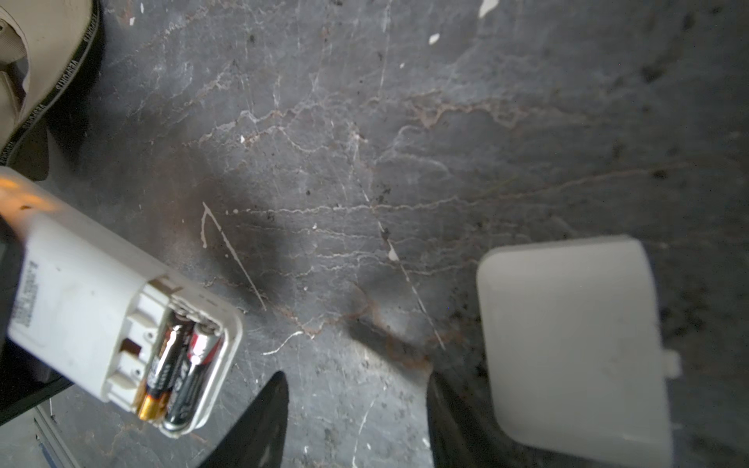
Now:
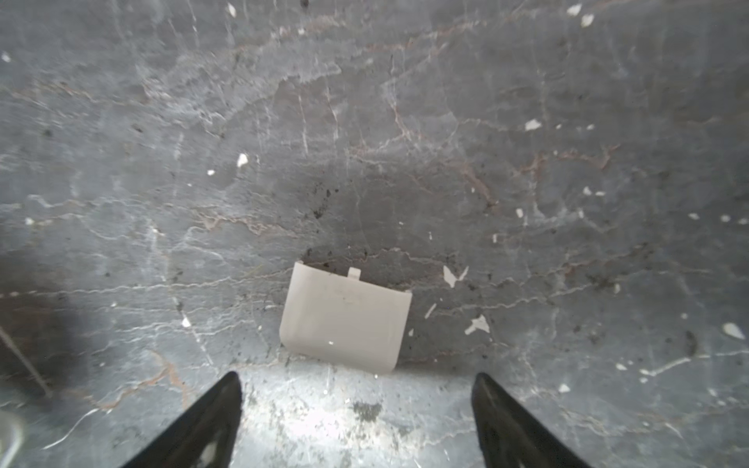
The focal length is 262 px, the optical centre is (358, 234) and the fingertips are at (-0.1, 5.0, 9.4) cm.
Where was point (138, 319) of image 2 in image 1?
[339, 245]
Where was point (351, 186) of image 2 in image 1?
out of view
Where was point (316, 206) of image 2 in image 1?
[651, 57]
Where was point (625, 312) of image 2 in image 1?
out of view
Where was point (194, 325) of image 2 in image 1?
[402, 259]
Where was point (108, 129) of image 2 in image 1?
[305, 14]
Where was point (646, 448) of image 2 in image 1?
out of view
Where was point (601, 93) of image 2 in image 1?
out of view
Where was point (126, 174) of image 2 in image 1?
[325, 68]
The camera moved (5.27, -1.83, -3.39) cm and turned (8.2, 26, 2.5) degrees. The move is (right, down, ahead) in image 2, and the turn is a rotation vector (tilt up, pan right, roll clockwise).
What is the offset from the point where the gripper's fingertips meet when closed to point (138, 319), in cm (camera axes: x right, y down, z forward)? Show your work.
In image 1: (339, 245)
Lens distortion: small
With the camera's turn undone = (339, 245) rotated by (-8.2, -26, -2.5) degrees = (206, 292)
Disparity in x = 206 - 138 = 68 px
Pixels from centre = 206 - 358 = -152 px
Depth = (focal length · move right - pixels from centre · move ahead) / disparity = (262 · 5.27 - (-152) · (-3.39)) / 68 = (1380.74 - 515.28) / 68 = 865.46 / 68 = 12.7 cm
Right of the camera ≈ -10.7 cm
Down from the camera ≈ 3.8 cm
From the fingertips = (right, down, depth) - fingertips = (-10.7, 3.8, 12.7) - (-0.1, 5.0, 9.4) = (-10.6, -1.2, 3.3) cm
Is that point where the fingertips would close? no
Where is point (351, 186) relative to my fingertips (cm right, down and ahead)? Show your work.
In image 1: out of view, so can't triangulate
Depth ≈ 12.5 cm
Right of the camera = (x - centre x) · depth / focal length = (351 - 358) · 12.5 / 262 = -0.3 cm
Down from the camera = (y - centre y) · depth / focal length = (186 - 234) · 12.5 / 262 = -2.3 cm
From the fingertips = (right, down, depth) - fingertips = (-0.3, -2.3, 12.5) - (-0.1, 5.0, 9.4) = (-0.2, -7.3, 3.1) cm
Is that point where the fingertips would close? no
